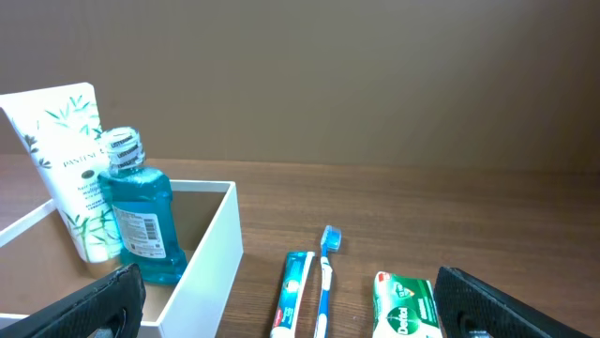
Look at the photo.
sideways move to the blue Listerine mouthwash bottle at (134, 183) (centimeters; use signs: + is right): -15.3
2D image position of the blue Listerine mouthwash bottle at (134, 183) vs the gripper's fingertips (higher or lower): higher
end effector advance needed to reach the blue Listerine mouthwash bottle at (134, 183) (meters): 0.178
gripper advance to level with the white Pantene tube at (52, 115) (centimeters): 19.9
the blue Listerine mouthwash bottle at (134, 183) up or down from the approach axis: down
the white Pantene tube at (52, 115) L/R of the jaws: left
